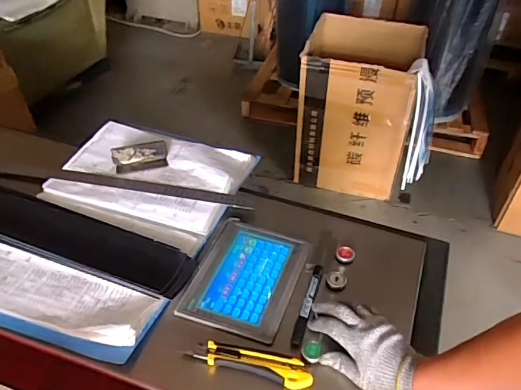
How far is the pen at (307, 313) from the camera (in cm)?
63.5
